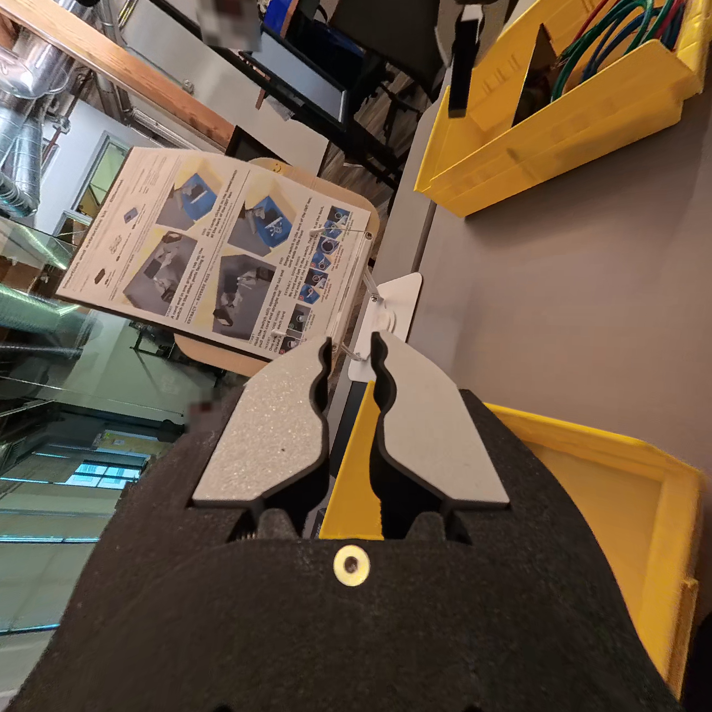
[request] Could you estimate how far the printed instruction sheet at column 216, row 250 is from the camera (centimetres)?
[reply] 44.4 centimetres
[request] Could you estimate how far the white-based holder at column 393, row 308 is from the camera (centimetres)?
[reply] 59.9 centimetres
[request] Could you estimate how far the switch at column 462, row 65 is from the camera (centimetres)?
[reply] 36.6 centimetres
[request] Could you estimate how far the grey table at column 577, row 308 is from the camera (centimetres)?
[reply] 31.7 centimetres
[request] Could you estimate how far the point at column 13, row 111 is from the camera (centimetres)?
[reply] 232.2 centimetres
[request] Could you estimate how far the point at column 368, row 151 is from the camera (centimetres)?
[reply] 131.3 centimetres
